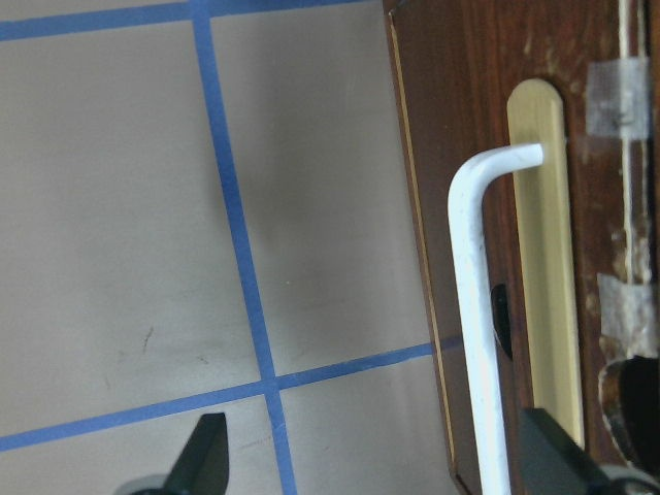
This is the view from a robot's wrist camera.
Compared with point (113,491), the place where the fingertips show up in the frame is higher.
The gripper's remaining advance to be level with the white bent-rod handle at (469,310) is 0.015 m.
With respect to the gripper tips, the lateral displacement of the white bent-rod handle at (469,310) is 0.037 m right.
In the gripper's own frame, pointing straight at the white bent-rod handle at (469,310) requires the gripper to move up.
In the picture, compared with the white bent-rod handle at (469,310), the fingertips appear lower.
